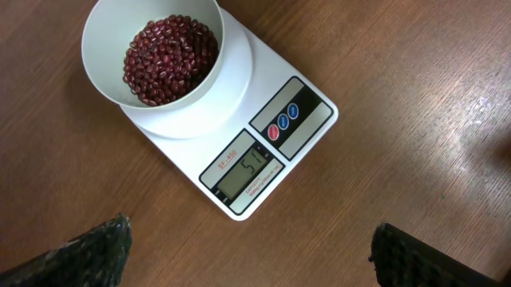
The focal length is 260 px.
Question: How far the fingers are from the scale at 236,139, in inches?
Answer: about 6.5 in

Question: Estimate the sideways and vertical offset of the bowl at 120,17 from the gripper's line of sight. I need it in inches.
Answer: 4.6 in to the left, 2.9 in up

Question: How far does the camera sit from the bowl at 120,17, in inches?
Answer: about 8.7 in

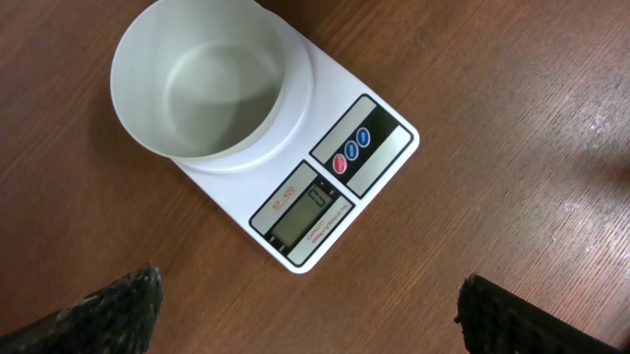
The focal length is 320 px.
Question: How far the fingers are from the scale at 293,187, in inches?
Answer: about 6.4 in

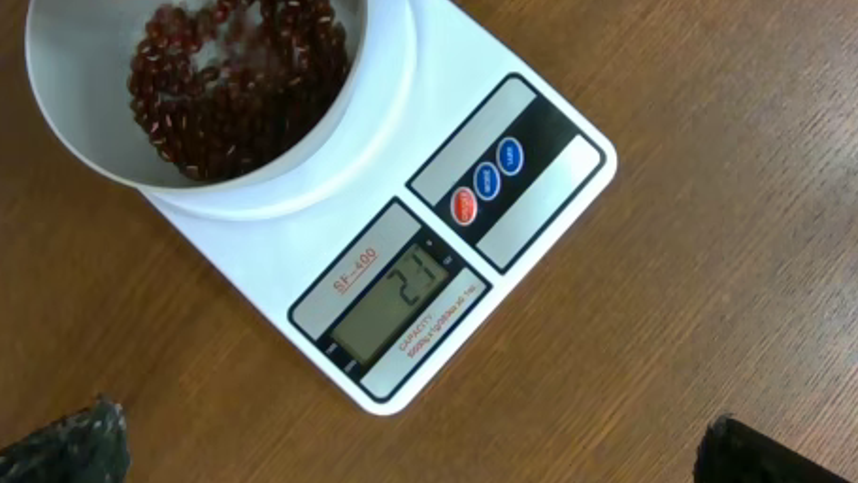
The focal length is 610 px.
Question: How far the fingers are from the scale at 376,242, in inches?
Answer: about 6.4 in

